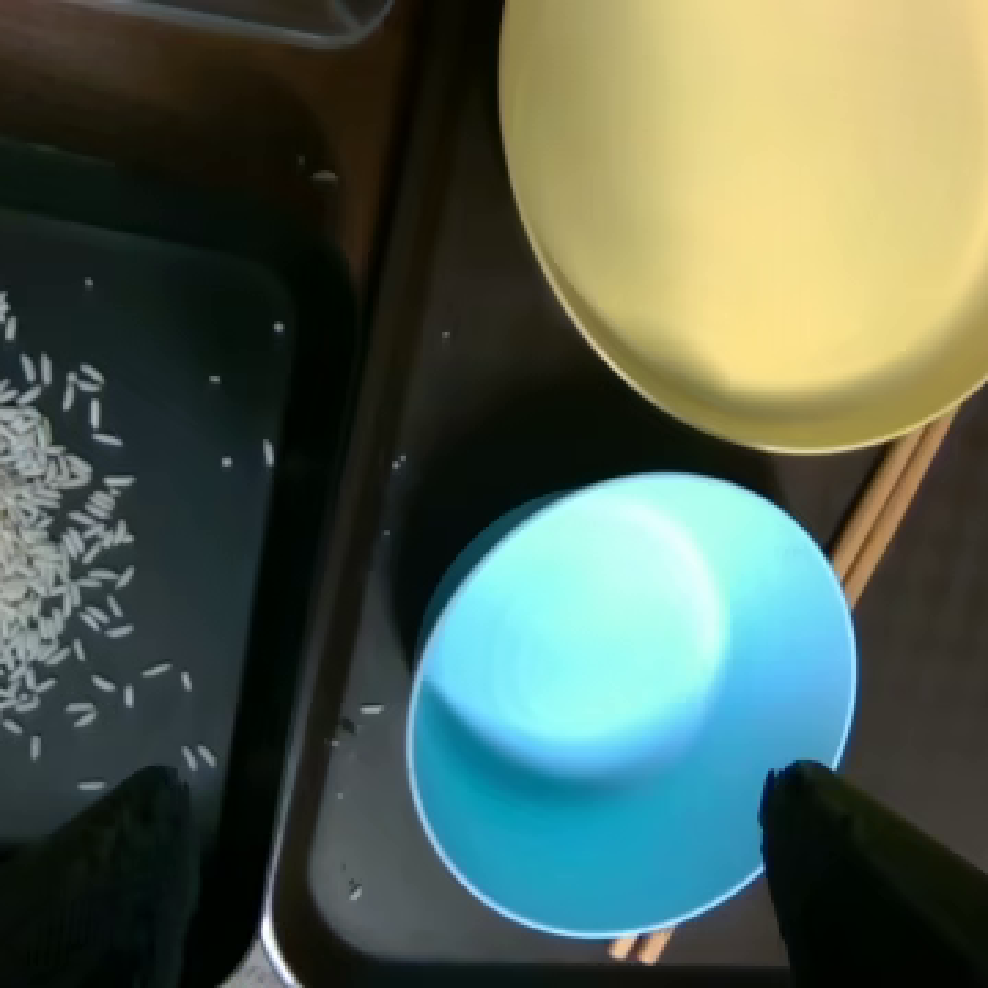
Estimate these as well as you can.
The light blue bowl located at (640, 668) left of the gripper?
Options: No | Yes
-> No
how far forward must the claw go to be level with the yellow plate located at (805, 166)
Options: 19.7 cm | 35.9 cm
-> 19.7 cm
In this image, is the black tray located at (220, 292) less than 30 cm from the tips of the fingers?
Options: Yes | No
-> Yes
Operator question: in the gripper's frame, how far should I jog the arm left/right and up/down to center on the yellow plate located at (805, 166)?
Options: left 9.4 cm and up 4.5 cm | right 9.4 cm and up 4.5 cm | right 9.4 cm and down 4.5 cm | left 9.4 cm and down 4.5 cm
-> right 9.4 cm and up 4.5 cm
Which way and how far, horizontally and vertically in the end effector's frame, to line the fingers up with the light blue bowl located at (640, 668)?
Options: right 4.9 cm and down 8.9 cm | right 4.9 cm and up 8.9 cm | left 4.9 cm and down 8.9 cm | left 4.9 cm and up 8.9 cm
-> right 4.9 cm and down 8.9 cm
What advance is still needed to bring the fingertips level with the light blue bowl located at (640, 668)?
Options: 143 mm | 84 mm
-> 143 mm
